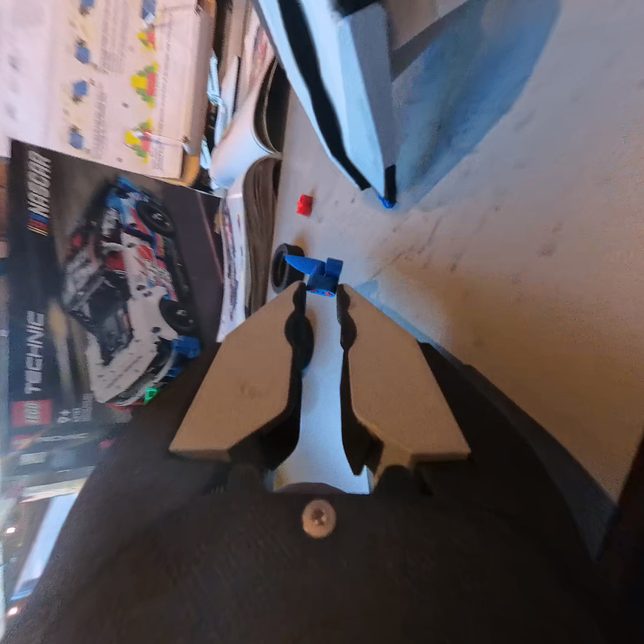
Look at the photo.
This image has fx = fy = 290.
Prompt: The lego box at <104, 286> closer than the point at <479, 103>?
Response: nope

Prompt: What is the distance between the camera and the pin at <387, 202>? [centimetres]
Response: Roughly 14.2 centimetres.

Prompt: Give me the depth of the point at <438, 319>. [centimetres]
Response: 12.2 centimetres from the camera.

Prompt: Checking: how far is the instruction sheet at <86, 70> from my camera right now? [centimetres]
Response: Depth: 46.4 centimetres.

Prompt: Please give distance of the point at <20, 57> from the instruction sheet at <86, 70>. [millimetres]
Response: Somewhere around 133 millimetres.

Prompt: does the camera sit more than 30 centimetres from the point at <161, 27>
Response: yep

